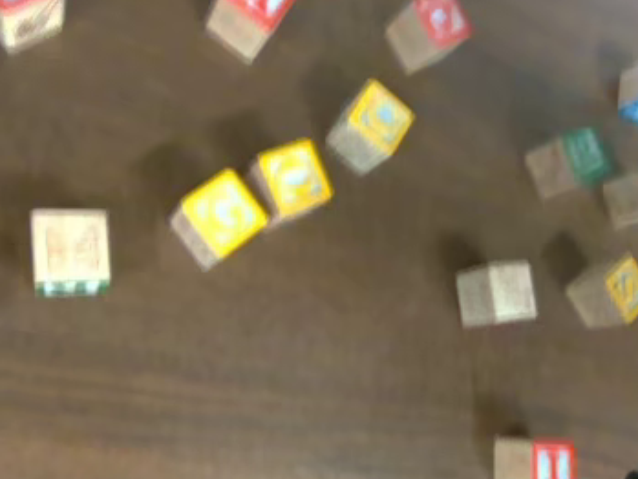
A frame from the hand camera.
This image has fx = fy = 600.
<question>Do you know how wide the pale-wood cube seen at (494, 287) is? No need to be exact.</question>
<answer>4 centimeters</answer>
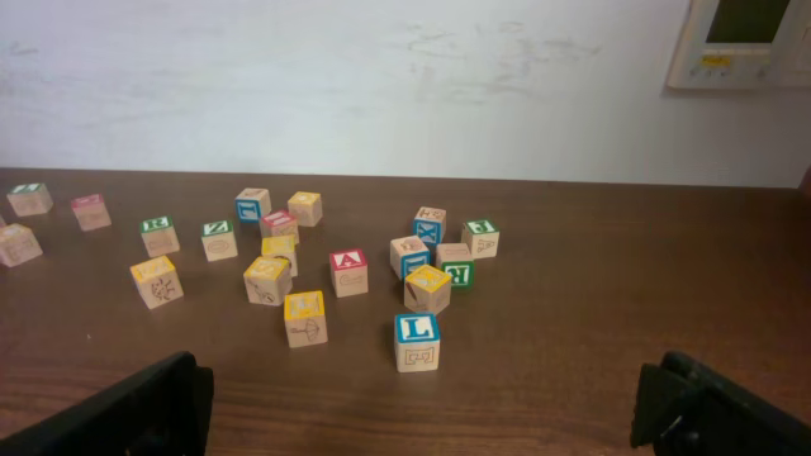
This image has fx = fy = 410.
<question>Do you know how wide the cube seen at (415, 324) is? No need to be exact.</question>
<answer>3 centimeters</answer>
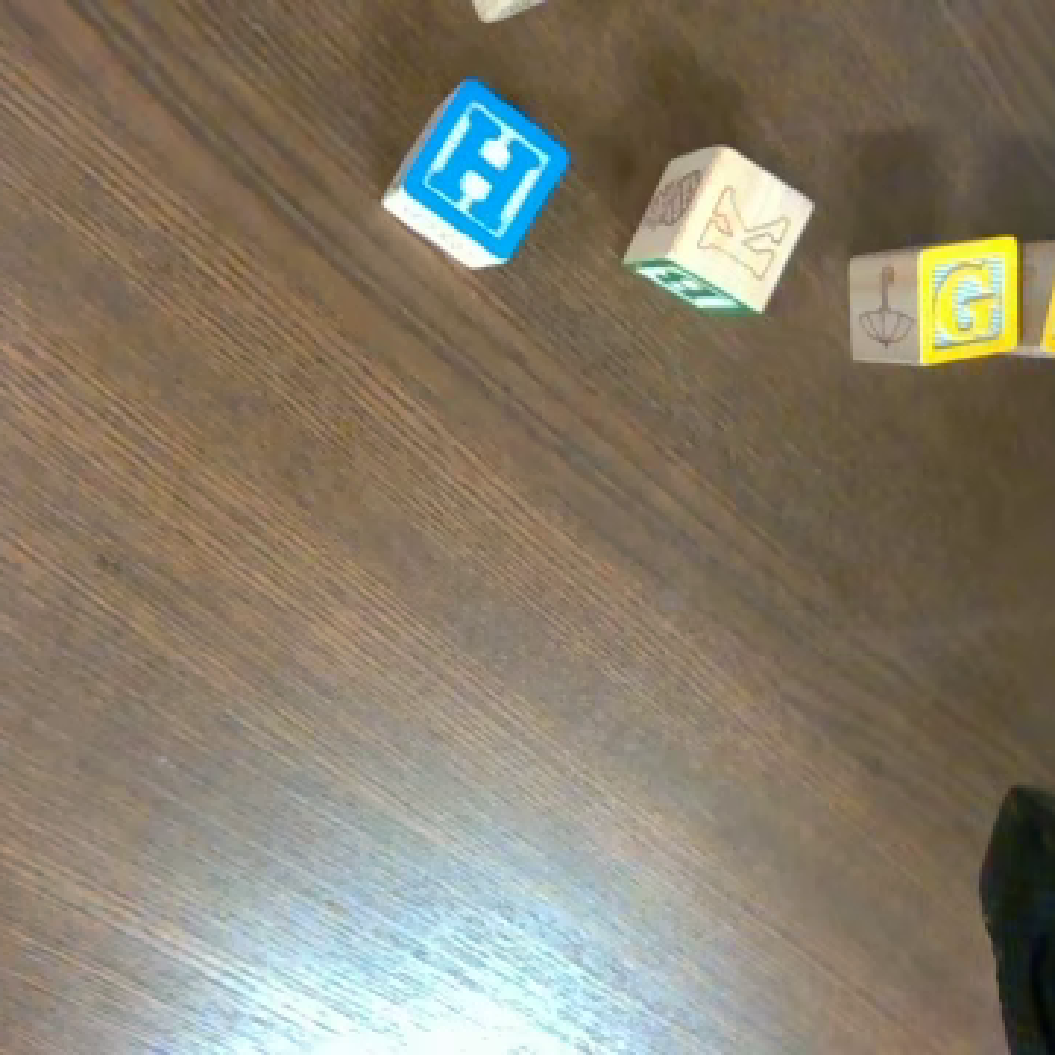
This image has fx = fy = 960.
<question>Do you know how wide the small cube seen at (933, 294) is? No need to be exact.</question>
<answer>3 centimeters</answer>
